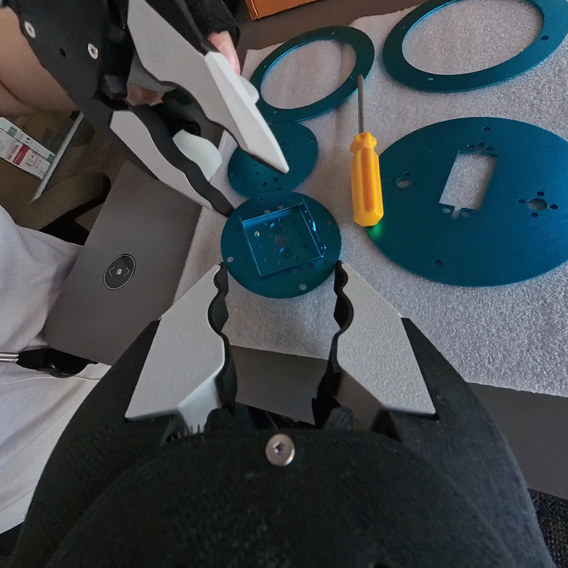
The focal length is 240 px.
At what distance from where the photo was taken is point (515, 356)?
0.376 ft

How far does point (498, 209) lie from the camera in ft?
0.450

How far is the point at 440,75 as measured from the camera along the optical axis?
179 millimetres

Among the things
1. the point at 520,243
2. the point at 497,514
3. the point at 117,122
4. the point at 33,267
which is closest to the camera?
the point at 497,514

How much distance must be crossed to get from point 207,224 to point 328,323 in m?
0.131

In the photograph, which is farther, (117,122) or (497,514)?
(117,122)

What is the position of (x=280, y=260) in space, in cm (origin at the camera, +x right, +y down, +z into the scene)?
(-0.2, -1.5, 15.3)

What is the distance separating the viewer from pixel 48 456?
8.91 inches

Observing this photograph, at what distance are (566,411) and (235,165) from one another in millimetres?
254

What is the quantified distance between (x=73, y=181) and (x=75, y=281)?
1.179 ft

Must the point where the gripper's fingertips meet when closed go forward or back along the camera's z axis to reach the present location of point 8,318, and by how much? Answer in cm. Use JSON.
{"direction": "forward", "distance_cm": 5.0}

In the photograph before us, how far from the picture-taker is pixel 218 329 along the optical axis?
0.103m

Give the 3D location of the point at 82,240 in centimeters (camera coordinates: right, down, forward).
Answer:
(-44.3, -9.6, 52.4)

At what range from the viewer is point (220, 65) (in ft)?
0.384

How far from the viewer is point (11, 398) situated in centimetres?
19.7

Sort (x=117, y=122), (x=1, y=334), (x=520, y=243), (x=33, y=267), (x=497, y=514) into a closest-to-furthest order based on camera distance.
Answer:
1. (x=497, y=514)
2. (x=520, y=243)
3. (x=117, y=122)
4. (x=1, y=334)
5. (x=33, y=267)

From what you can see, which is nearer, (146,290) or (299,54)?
(146,290)

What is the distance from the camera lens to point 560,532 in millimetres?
539

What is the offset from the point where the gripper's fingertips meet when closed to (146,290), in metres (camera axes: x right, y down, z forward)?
(-0.113, 0.018, 0.047)

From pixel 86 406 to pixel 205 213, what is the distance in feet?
0.562

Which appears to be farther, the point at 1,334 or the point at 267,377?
the point at 1,334

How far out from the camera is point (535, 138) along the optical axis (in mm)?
144

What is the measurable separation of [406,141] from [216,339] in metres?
0.185

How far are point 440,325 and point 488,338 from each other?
0.022 m

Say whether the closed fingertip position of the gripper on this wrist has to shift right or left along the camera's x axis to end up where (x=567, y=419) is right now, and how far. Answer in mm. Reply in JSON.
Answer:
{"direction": "right", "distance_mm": 126}

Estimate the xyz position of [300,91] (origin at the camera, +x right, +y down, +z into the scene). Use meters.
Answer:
(0.015, -0.178, 0.221)

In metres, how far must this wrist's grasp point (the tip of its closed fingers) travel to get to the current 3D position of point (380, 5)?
0.287
